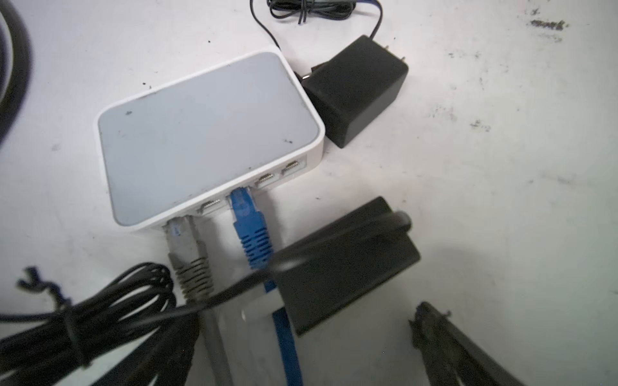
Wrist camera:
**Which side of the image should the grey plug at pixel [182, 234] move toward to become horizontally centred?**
right

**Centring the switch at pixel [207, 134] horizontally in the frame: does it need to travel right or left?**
right

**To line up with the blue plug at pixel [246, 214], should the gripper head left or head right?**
left

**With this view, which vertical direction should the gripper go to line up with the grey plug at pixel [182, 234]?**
up

